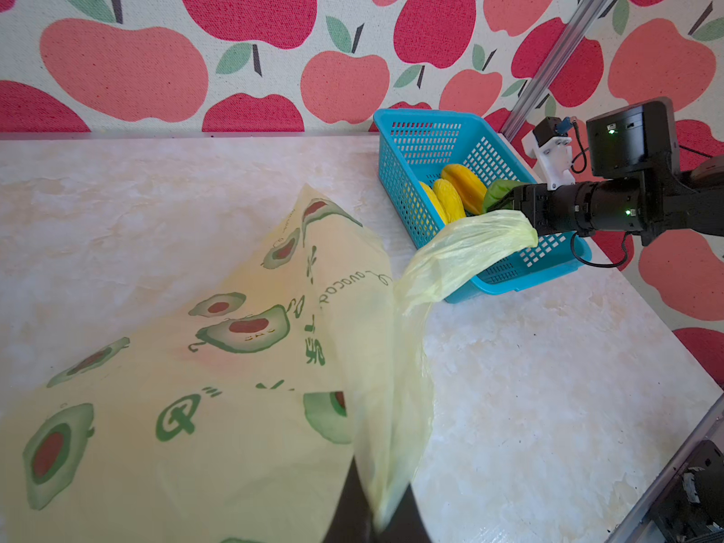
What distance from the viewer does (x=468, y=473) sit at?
1.133ft

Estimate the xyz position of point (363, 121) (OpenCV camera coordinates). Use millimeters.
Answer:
(5, -309, 664)

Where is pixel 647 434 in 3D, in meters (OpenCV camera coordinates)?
(0.426, 0.227, 0.434)

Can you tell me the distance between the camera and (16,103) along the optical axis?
42.5 centimetres

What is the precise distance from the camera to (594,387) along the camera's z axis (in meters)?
0.454

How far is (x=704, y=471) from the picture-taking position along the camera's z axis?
385 mm

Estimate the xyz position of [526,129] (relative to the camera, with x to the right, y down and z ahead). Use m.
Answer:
(0.464, -0.376, 0.828)

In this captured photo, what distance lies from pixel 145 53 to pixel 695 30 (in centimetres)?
91.4

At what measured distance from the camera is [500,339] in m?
0.455

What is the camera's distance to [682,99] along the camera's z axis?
1.776 ft

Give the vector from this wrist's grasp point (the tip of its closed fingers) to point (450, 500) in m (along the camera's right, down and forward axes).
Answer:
(0.091, 0.182, 0.231)

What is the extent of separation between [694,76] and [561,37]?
0.287 metres

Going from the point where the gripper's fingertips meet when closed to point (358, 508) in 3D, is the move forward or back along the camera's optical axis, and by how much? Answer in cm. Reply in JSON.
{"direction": "back", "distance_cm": 3.1}

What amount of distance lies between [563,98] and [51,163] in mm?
998

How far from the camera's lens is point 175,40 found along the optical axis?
0.436 meters

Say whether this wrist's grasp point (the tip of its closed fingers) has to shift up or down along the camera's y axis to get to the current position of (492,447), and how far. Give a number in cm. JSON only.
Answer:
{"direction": "down", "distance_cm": 15.3}

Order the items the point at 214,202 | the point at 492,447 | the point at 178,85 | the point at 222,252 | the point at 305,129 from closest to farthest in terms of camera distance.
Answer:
the point at 492,447 < the point at 222,252 < the point at 214,202 < the point at 178,85 < the point at 305,129

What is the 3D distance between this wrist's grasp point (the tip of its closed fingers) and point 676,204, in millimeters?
338

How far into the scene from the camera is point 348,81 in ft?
1.909

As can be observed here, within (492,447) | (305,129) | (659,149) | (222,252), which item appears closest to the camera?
(659,149)

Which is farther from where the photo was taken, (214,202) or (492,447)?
(214,202)

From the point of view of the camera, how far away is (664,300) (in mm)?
624

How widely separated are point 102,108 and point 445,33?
0.599 metres

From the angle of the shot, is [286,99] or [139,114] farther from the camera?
[286,99]

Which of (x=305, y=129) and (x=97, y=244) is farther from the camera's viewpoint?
(x=305, y=129)

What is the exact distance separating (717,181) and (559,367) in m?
0.302

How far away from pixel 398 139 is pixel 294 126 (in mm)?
211
